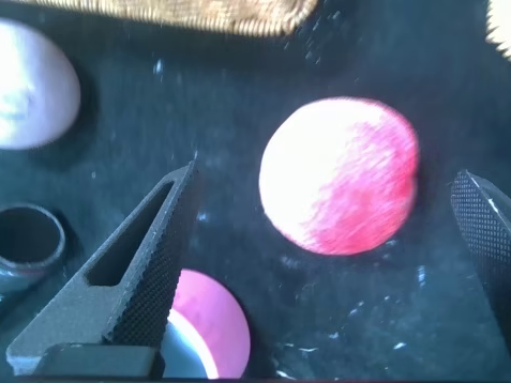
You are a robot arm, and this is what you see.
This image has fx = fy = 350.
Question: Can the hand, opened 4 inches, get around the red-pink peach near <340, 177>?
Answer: Yes.

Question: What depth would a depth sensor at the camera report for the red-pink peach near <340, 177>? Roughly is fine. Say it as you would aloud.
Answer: Five inches.

